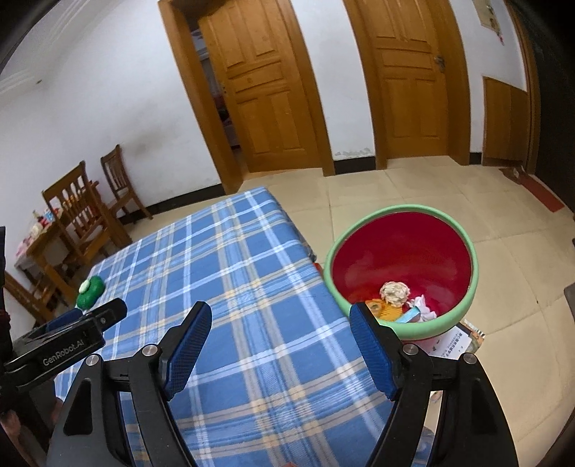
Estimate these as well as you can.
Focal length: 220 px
[request] What's the distance to the spot at pixel <440, 206> from the camera position, in m?
[reply] 1.12
[request] Please estimate how far the spot at pixel <116, 209> lies from the spot at pixel <328, 124>. [m]
[reply] 2.01
[request] I want to know how far the spot at pixel <291, 199> is from the camera. [m]
[reply] 1.59
